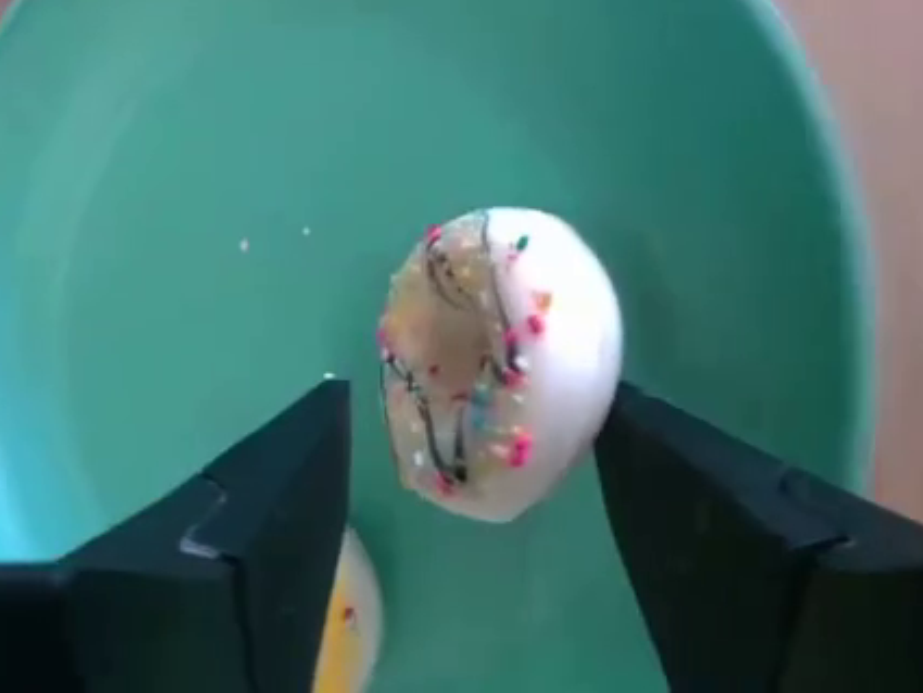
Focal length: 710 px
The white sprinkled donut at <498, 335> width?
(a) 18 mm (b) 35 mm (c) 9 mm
(b) 35 mm
